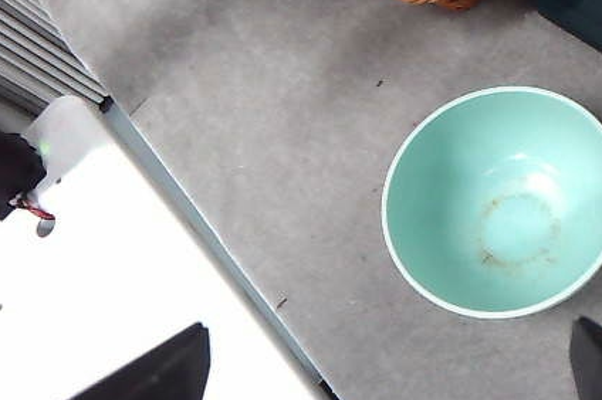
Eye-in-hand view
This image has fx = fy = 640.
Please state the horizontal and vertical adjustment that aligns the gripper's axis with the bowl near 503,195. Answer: right 6 centimeters, down 7 centimeters
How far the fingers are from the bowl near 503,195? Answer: 26 centimeters
